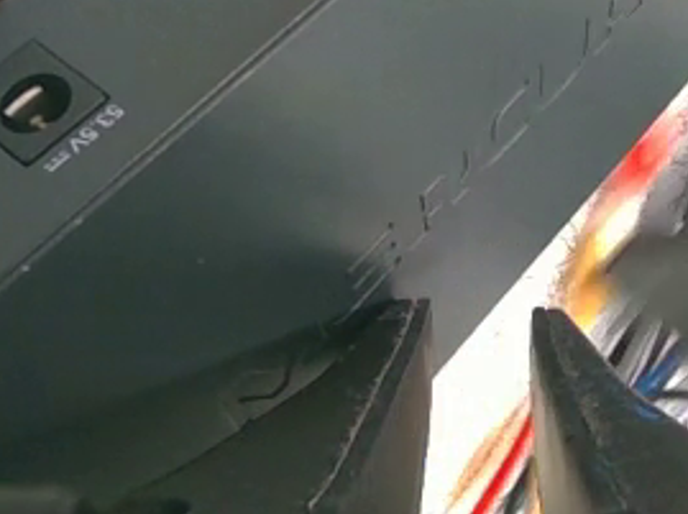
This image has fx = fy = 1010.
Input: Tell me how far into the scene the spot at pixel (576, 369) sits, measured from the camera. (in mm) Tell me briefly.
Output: About 109 mm from the camera.
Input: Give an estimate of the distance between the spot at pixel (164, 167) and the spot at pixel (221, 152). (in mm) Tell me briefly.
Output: roughly 7 mm
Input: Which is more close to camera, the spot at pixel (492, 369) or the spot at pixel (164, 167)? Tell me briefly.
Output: The nearer one is the spot at pixel (164, 167).
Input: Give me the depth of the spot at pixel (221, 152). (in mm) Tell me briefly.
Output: Estimated at 94 mm.
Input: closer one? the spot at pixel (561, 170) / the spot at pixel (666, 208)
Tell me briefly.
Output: The spot at pixel (561, 170) is nearer.
